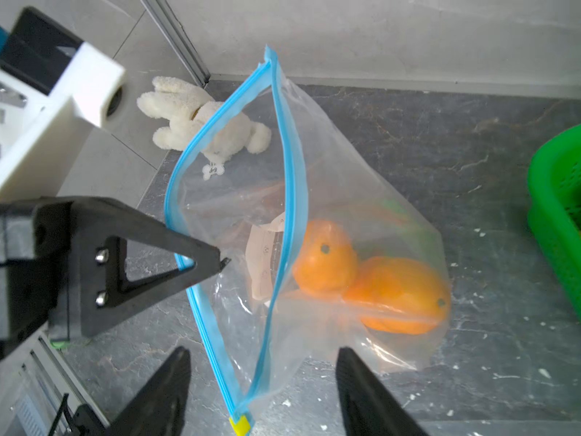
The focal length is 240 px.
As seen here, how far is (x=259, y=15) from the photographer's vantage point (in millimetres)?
471

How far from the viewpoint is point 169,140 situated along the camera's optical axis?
1.672ft

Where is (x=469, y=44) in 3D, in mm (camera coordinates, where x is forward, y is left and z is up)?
(388, -261, 237)

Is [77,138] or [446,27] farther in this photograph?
[446,27]

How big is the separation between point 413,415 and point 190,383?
31.3cm

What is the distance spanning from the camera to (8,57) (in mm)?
90

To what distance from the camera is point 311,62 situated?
518mm

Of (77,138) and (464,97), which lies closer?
(77,138)

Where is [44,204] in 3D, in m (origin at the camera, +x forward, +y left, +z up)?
(0.093, 0.104, 0.006)

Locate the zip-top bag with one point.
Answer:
(345, 180)

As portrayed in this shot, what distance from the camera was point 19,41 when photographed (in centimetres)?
9.2

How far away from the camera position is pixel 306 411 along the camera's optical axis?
32.5cm

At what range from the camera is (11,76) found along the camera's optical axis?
0.303 feet

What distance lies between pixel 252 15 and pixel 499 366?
636mm

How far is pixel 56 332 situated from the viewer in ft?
0.345

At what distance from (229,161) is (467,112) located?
419mm

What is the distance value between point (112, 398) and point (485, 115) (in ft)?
2.465

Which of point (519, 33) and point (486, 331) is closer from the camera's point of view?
point (486, 331)
